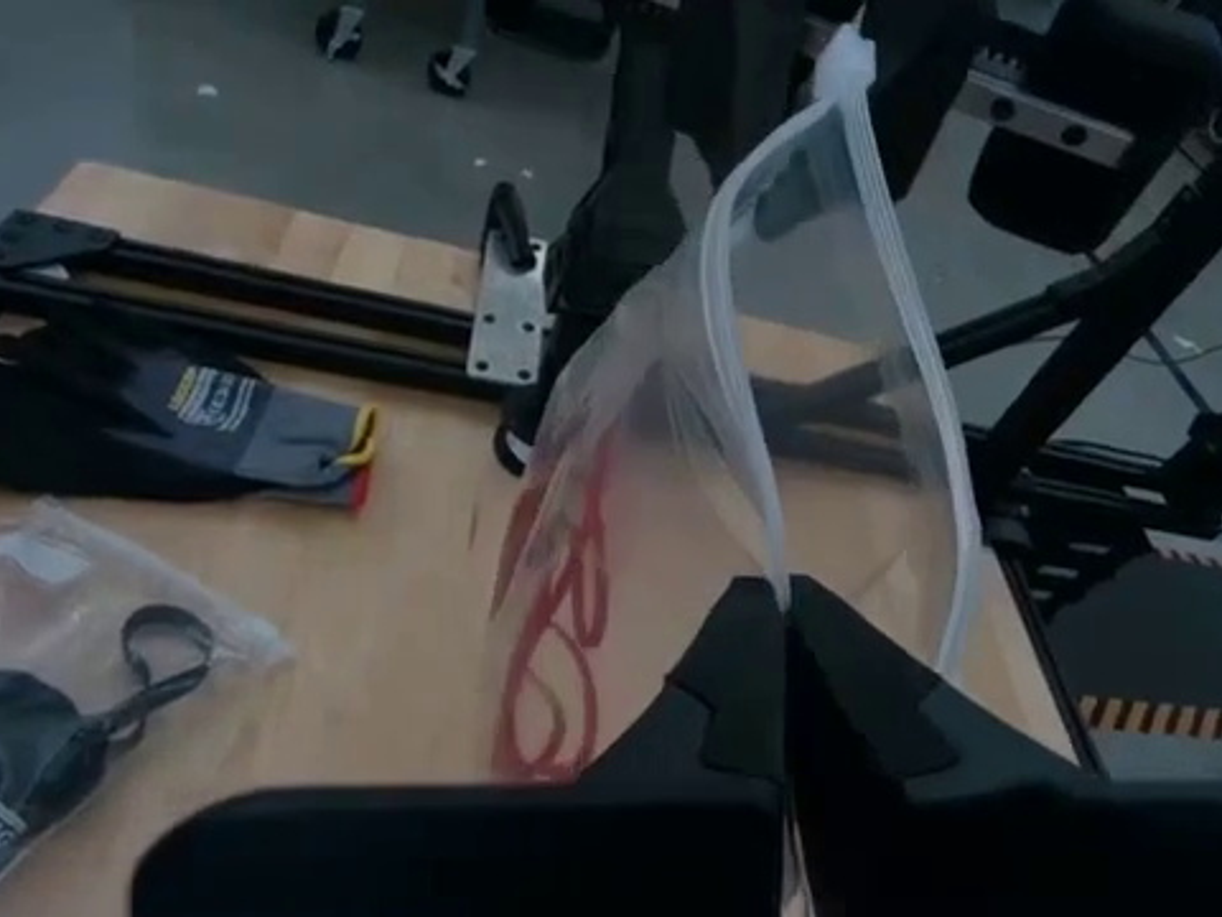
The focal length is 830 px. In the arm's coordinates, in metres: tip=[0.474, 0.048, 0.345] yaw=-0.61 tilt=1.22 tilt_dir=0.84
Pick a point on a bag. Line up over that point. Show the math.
Bag: at (54, 635)
Where the gripper would land: below the image
Error right in the image ≈ -0.228 m
Error up in the image ≈ 0.162 m
Image right, in the arm's axes = (cos(yaw), sin(yaw)) = (cos(-0.61), sin(-0.61)) = (0.820, -0.573)
Image up, in the arm's axes = (-sin(yaw), cos(yaw)) = (0.573, 0.820)
Move = error right × image right + error up × image up = -0.228 × (0.820, -0.573) + 0.162 × (0.573, 0.820) = (-0.094, 0.263) m
New position = tip + move = (0.474, 0.048) + (-0.094, 0.263) = (0.380, 0.311) m
Distance to move = √((-0.094)² + 0.263²) = 0.279 m
Already lined up (within 0.02 m)? 0.279 ≥ 0.02, so no
